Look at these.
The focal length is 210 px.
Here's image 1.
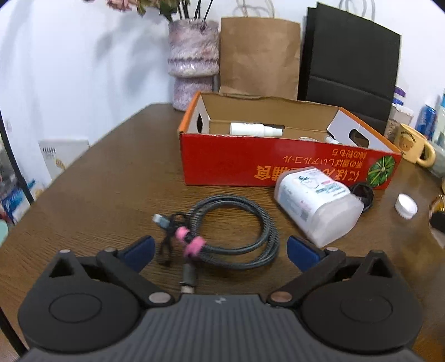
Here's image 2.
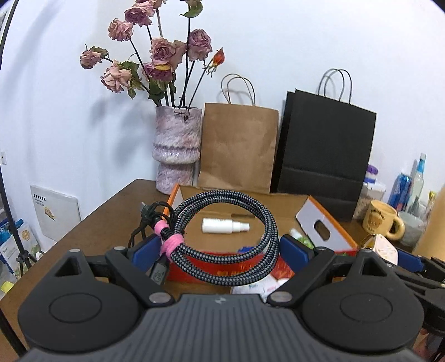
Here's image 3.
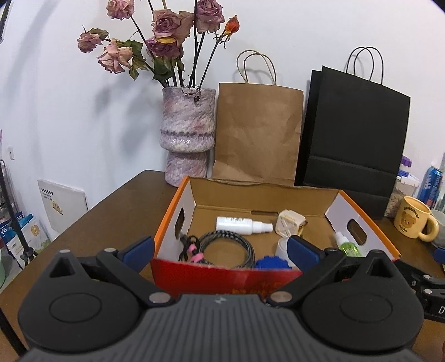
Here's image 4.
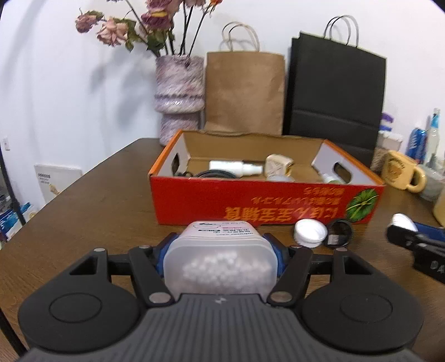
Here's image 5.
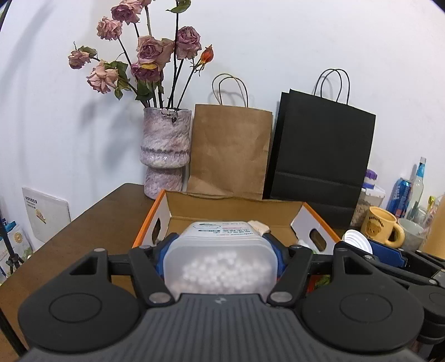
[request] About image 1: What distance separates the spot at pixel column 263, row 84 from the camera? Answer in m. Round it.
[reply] 0.47
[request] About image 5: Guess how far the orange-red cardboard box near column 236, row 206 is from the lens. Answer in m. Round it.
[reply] 0.46
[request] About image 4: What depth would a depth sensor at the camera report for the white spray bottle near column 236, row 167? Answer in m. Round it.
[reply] 0.37
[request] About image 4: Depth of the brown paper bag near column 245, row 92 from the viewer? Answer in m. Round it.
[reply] 0.48
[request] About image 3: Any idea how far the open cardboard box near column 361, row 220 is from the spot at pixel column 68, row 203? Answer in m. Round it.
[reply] 1.08
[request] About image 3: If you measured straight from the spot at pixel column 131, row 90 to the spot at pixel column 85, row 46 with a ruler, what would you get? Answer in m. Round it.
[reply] 0.22
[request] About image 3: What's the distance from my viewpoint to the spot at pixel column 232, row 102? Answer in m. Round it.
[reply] 0.47
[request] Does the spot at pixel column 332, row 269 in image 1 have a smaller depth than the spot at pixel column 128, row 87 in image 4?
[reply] Yes
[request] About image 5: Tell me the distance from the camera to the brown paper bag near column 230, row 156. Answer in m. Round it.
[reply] 0.53
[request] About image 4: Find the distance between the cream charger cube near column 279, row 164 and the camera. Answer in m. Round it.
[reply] 0.37
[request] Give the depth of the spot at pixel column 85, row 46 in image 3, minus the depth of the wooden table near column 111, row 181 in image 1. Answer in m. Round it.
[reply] 0.08
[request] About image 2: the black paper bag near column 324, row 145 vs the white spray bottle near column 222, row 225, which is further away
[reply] black paper bag
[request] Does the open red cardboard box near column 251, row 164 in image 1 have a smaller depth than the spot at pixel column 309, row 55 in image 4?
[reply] Yes
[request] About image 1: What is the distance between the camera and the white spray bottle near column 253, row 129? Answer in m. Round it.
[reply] 0.35
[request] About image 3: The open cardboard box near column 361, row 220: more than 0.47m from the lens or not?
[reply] No
